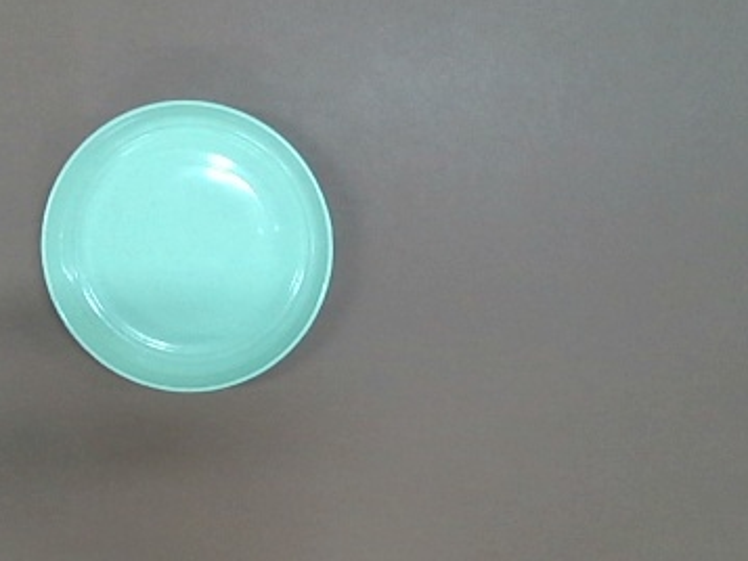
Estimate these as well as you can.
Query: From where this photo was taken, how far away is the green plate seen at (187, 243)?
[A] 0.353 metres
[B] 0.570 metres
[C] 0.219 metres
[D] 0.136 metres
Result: B
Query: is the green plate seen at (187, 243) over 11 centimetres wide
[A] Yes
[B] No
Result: A
